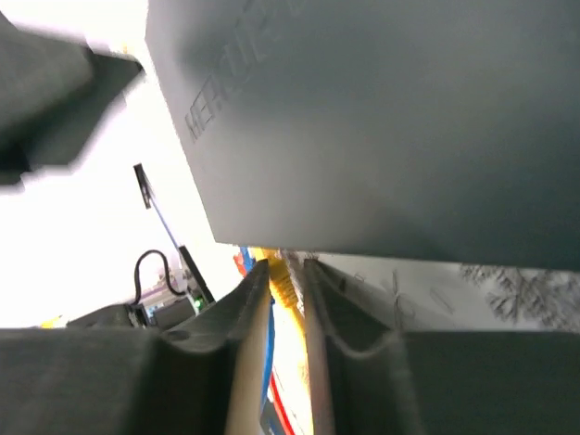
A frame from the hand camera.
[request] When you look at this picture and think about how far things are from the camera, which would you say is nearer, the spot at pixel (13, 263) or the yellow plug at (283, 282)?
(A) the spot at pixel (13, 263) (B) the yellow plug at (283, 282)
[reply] B
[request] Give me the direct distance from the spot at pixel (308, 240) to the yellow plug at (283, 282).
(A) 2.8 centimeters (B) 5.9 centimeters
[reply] B
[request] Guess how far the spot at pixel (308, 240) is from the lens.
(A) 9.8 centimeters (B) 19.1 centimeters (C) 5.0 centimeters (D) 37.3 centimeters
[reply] A
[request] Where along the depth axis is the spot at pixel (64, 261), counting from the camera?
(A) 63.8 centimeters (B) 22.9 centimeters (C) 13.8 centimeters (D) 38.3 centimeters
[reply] A
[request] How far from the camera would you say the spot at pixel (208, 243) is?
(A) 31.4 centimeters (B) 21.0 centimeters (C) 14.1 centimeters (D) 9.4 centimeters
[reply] A
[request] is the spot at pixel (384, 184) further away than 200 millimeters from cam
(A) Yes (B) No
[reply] B
